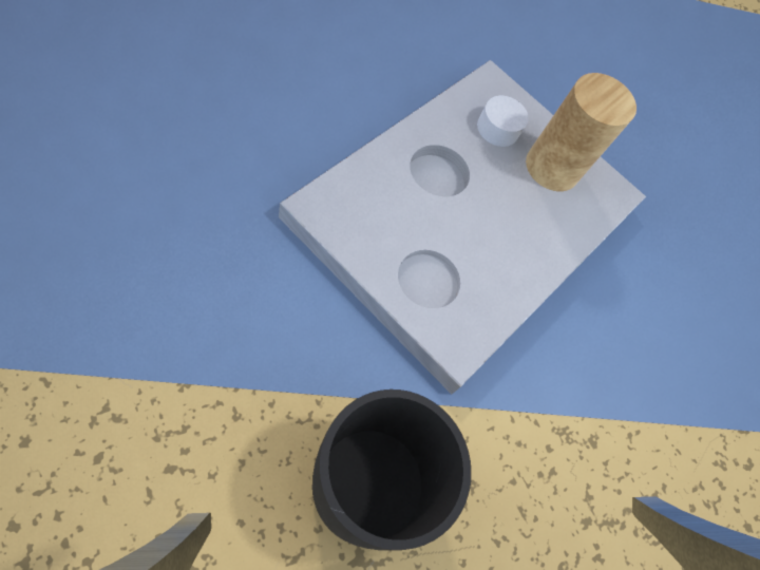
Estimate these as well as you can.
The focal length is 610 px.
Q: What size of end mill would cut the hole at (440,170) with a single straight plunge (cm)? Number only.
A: 2.9
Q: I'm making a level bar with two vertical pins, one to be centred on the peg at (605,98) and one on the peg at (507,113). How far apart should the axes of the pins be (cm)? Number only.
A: 3.3
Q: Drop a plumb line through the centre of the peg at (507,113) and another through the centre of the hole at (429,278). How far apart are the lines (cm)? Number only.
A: 9.4
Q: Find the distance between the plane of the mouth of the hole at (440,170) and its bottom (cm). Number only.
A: 0.8
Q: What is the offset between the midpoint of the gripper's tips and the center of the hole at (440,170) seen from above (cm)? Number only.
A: 16.0
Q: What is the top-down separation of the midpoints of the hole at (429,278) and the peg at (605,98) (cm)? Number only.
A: 9.3
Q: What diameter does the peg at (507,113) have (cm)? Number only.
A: 2.2
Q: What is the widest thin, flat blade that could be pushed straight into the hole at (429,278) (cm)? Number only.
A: 2.7
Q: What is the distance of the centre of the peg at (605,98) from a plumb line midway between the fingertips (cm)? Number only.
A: 19.0
